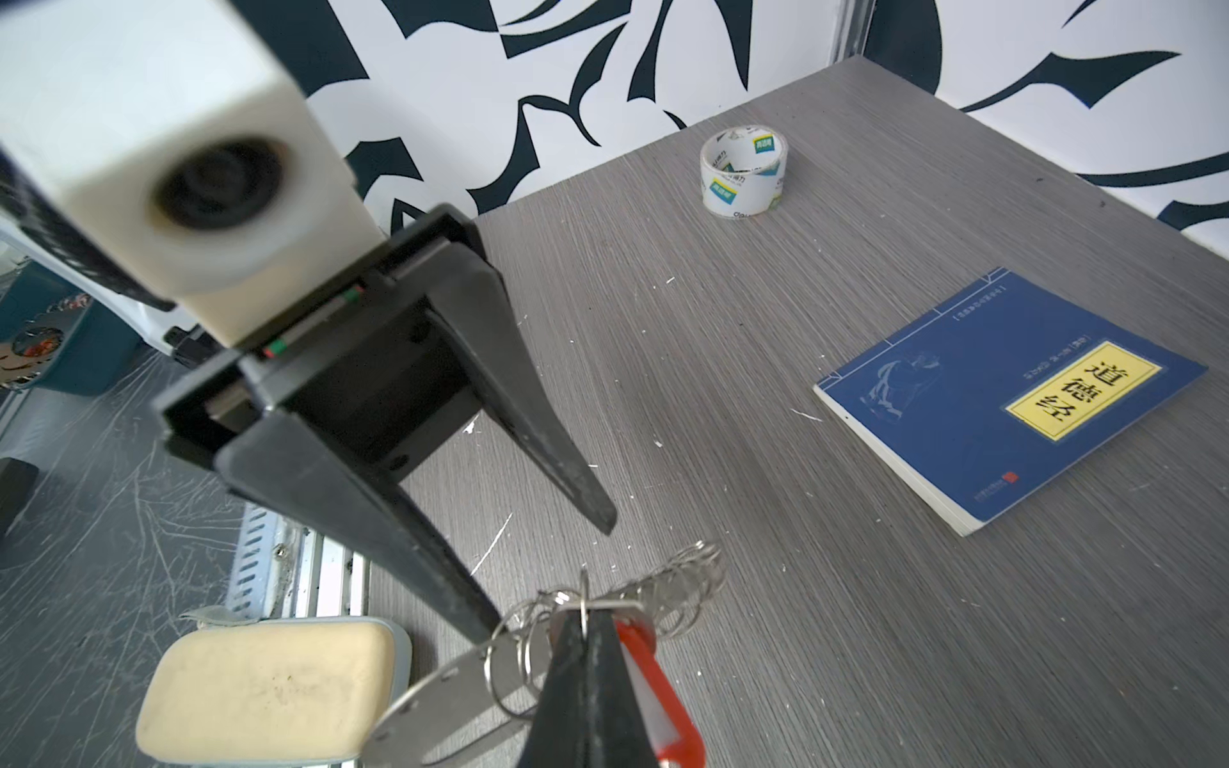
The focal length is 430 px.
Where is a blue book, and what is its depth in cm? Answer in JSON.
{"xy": [992, 393], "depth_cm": 29.9}
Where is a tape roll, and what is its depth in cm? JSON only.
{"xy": [744, 153], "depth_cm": 49.3}
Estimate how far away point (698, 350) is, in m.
0.393
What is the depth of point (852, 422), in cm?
31.9
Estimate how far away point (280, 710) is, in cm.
26.8
